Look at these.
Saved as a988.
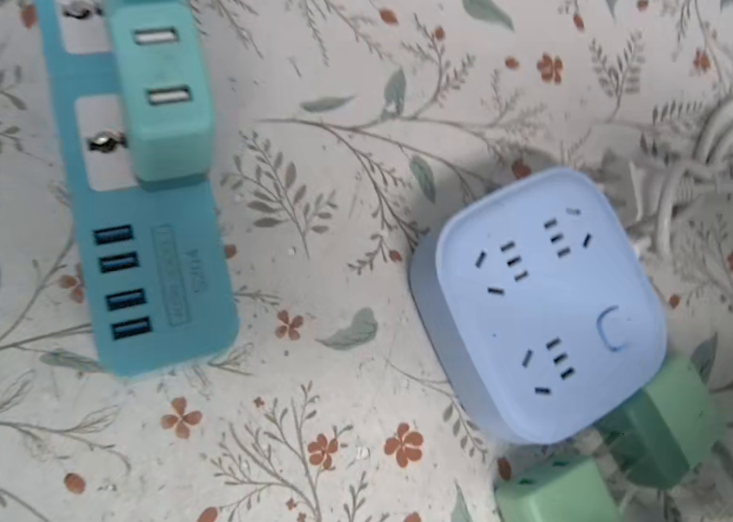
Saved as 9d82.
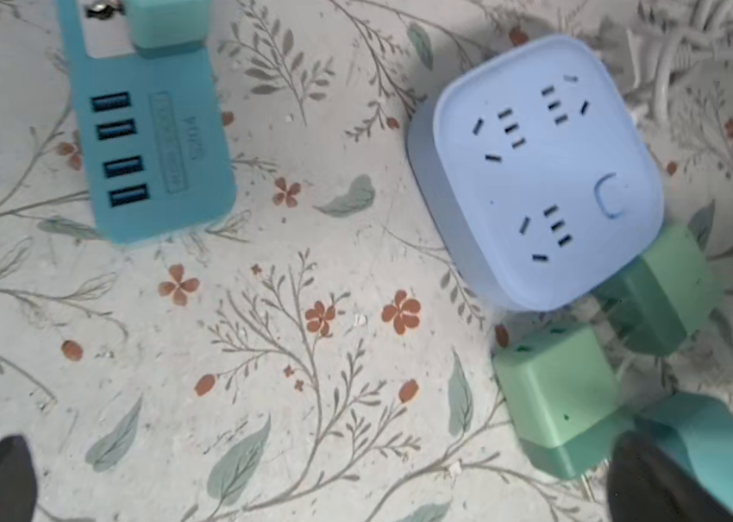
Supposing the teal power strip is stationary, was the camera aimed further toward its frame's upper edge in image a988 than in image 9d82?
Yes.

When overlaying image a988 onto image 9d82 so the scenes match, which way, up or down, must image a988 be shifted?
Up.

